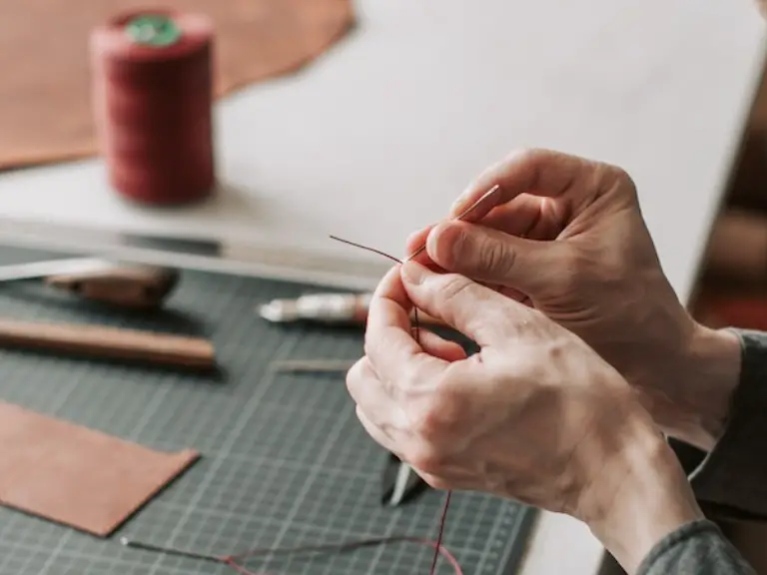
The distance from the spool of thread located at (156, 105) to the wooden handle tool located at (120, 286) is 12.1 centimetres.
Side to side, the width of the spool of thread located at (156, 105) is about 6.8 centimetres.
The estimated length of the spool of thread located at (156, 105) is 11.3 centimetres.
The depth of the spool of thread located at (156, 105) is 114.6 centimetres.
